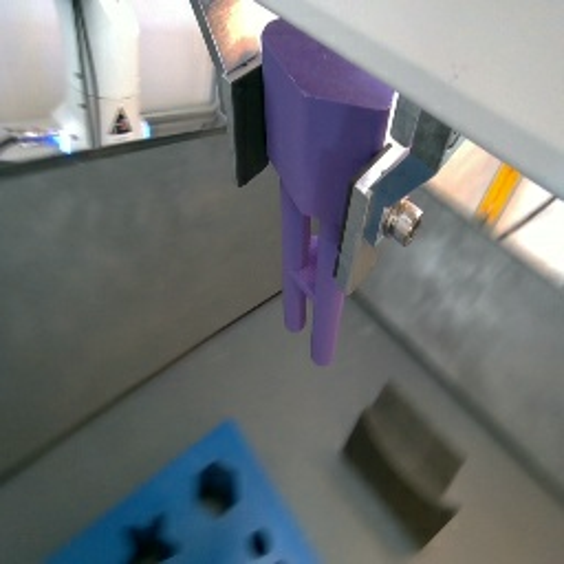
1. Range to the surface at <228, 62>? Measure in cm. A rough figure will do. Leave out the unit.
13
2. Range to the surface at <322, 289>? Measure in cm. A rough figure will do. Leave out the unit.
18
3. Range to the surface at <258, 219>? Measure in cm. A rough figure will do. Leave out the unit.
56
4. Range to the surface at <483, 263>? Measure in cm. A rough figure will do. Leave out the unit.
58
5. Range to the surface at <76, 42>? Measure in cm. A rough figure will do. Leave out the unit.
51
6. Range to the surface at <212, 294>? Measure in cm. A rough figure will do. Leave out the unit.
50
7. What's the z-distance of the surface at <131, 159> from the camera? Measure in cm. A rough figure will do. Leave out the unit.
43
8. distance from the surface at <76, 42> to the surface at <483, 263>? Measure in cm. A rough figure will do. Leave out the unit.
70
